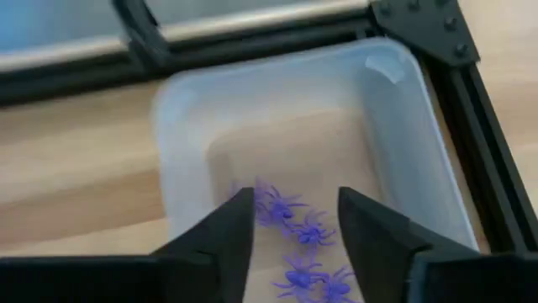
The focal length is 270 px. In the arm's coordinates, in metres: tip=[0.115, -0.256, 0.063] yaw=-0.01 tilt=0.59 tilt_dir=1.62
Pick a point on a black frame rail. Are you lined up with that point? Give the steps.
Black frame rail: at (251, 37)
Spot straight below the gripper: (294, 204)
Offset right in the image ~ -0.030 m
Offset up in the image ~ 0.116 m
Image right, in the arm's axes = (cos(yaw), sin(yaw)) = (cos(-0.01), sin(-0.01)) = (1.000, -0.010)
Image up, in the arm's axes = (-sin(yaw), cos(yaw)) = (0.010, 1.000)
Move = offset right * image right + offset up * image up = -0.030 * (1.000, -0.010) + 0.116 * (0.010, 1.000) = (-0.029, 0.116) m
New position = tip + move = (0.115, -0.256) + (-0.029, 0.116) = (0.086, -0.140) m
Length of the move = sqrt((-0.029)**2 + 0.116**2) = 0.120 m
Lined up (within 0.02 m)? 0.120 >= 0.02, so no
